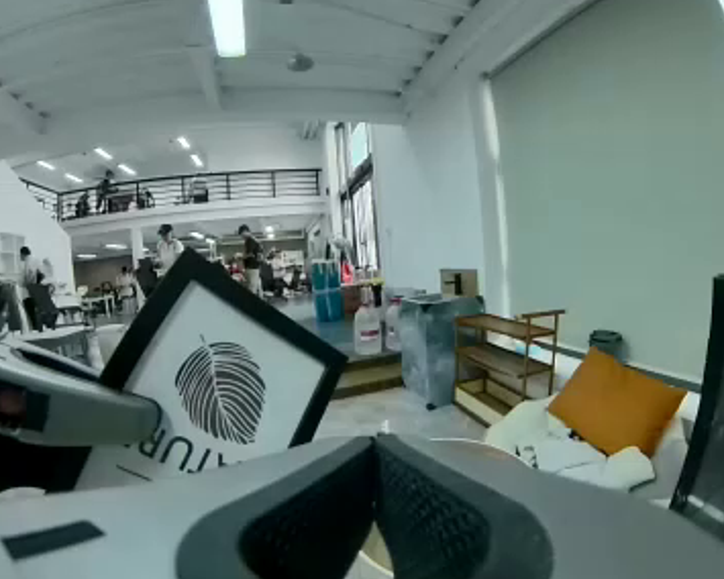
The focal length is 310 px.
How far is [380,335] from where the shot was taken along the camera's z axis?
3.031 metres

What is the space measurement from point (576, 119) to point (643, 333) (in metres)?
1.274

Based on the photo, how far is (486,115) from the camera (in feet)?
6.940

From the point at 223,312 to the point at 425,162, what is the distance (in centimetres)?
302.1

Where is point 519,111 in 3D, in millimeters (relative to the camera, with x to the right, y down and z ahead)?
(1102, -1281, 1857)

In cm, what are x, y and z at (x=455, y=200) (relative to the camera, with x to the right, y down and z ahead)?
(77.7, -74.5, 244.4)

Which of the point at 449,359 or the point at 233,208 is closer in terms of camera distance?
the point at 449,359

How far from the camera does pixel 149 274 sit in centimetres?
356.1

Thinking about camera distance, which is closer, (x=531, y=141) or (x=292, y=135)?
(x=531, y=141)

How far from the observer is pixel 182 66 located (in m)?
2.032

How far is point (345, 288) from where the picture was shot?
458.0 centimetres

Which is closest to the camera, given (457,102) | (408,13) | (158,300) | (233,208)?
(158,300)

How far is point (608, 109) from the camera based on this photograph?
122.8 centimetres

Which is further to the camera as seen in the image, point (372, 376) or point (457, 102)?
point (372, 376)

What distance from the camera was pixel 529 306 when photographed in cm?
203.6

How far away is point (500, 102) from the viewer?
2004 millimetres

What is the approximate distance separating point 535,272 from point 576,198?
582mm

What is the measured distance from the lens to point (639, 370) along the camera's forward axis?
4.073ft

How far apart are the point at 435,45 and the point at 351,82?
2.948 ft

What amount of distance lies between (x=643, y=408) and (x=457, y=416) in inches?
48.45

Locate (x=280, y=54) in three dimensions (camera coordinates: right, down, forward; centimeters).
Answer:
(-68.2, -190.0, 211.5)

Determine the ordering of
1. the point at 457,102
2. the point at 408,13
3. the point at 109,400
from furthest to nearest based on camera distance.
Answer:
the point at 457,102, the point at 408,13, the point at 109,400

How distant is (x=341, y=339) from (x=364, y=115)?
2.416 metres
